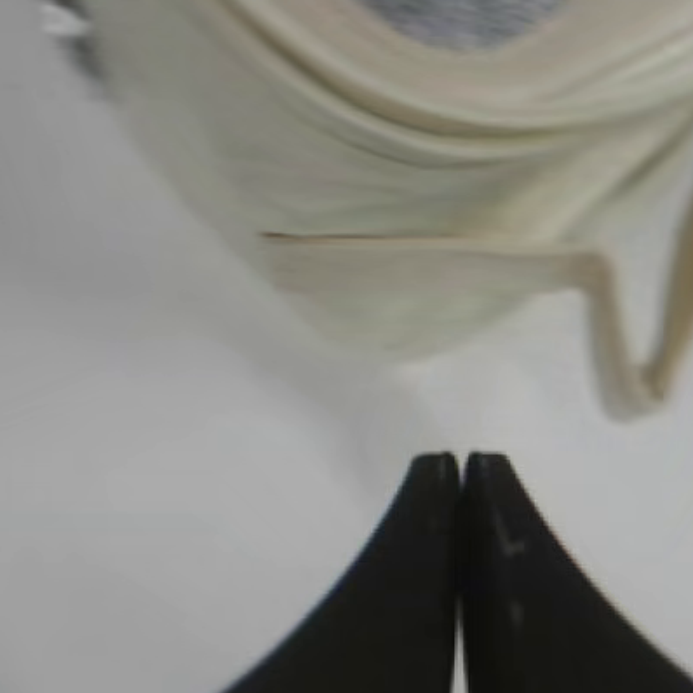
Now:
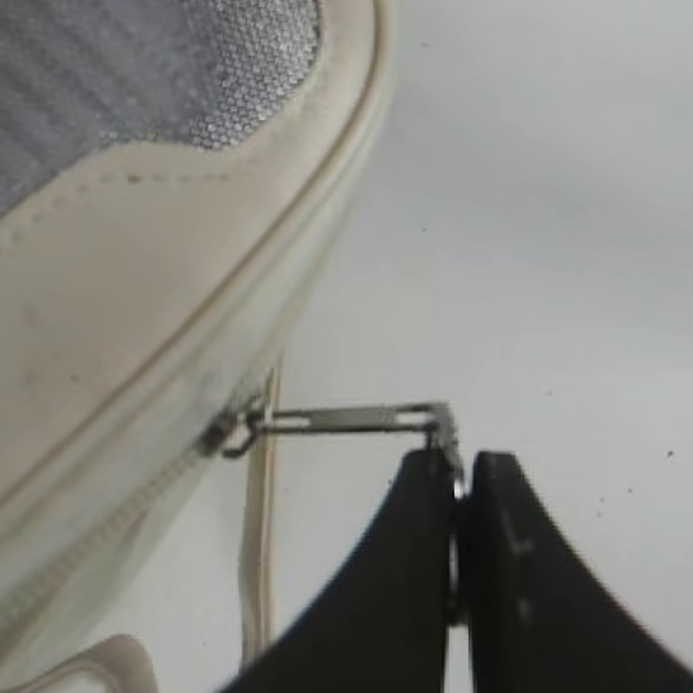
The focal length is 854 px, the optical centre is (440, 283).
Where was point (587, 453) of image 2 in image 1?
out of view
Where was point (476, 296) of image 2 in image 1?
out of view
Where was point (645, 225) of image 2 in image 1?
out of view
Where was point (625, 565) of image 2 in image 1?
out of view
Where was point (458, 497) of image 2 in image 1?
on the gripper
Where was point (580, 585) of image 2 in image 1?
on the gripper
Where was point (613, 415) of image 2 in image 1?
out of view
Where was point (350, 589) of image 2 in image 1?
on the gripper
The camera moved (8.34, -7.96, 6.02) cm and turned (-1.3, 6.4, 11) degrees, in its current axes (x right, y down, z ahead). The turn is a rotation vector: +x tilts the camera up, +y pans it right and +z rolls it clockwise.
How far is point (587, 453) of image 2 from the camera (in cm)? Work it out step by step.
In image 1: out of view, so can't triangulate
Estimated depth ≈ 26.3 cm
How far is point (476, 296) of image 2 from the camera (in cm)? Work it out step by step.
In image 1: out of view, so can't triangulate
Estimated depth ≈ 27.7 cm
